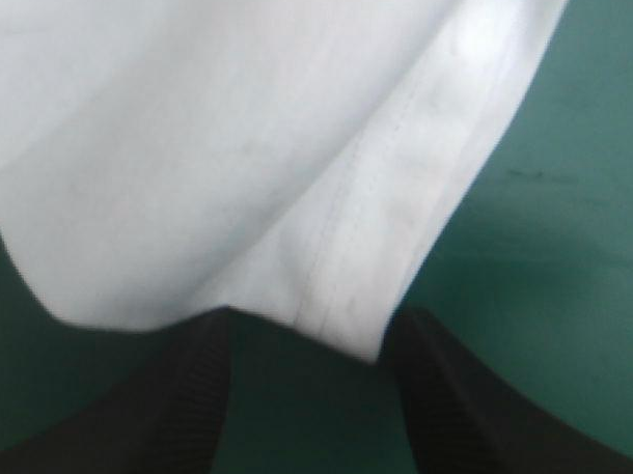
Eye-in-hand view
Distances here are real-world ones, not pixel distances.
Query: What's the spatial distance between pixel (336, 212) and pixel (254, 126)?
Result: 1.0 inches
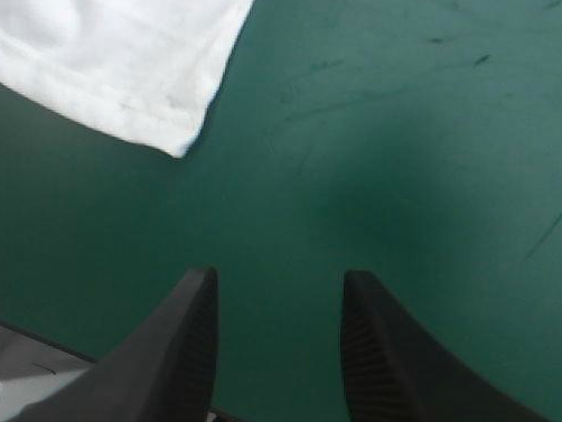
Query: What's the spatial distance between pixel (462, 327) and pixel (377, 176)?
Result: 2.7 inches
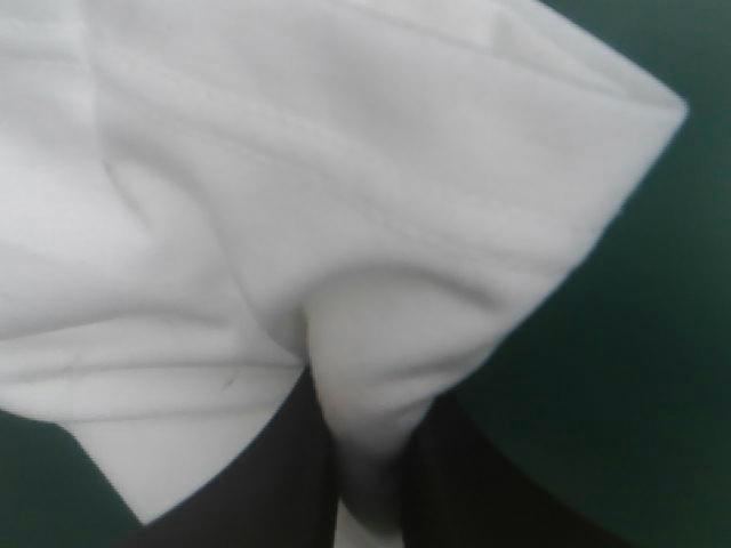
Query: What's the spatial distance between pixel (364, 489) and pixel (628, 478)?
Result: 2.2 inches
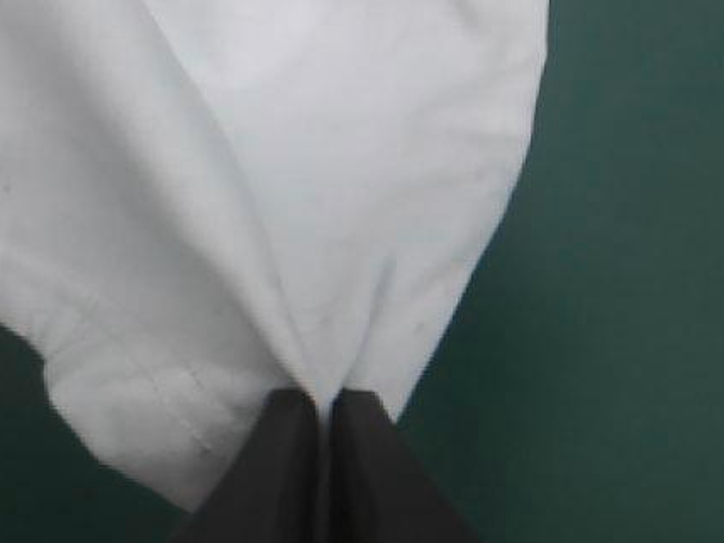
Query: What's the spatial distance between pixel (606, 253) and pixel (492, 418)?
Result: 2.3 inches
